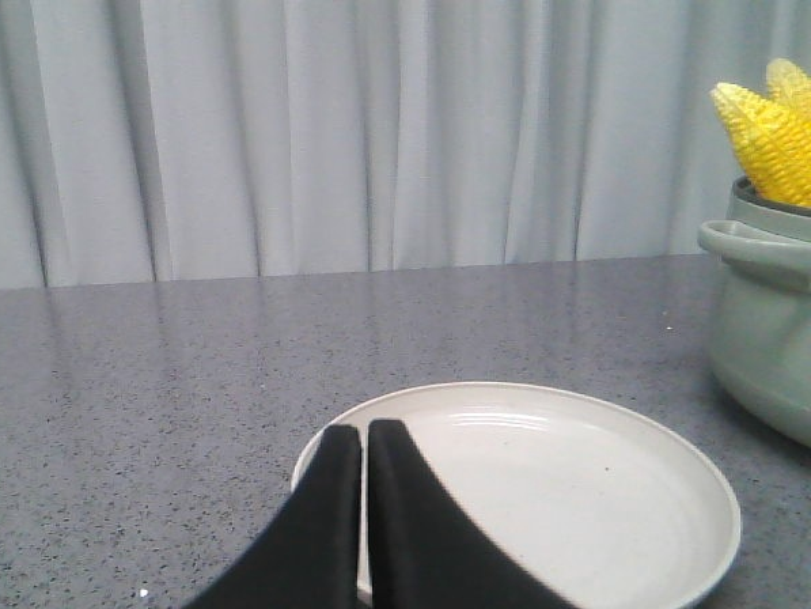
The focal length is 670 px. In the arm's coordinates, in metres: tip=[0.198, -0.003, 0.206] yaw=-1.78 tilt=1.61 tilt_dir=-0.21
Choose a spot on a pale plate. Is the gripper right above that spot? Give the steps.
Pale plate: at (703, 545)
Spot straight below the gripper: below the picture
Error right in the picture: about 0.140 m
Error up in the picture: about 0.123 m
Picture right, in the arm's axes = (cos(yaw), sin(yaw)) = (cos(-1.78), sin(-1.78)) = (-0.208, -0.978)
Picture up, in the arm's axes = (-sin(yaw), cos(yaw)) = (0.978, -0.208)
Move = error right * picture right + error up * picture up = 0.140 * (-0.208, -0.978) + 0.123 * (0.978, -0.208) = (0.091, -0.163) m
New position = tip + move = (0.198, -0.003) + (0.091, -0.163) = (0.289, -0.166) m
Length of the move = sqrt(0.091^2 + (-0.163)^2) = 0.187 m
Lined up (within 0.02 m)? 0.187 >= 0.02, so no
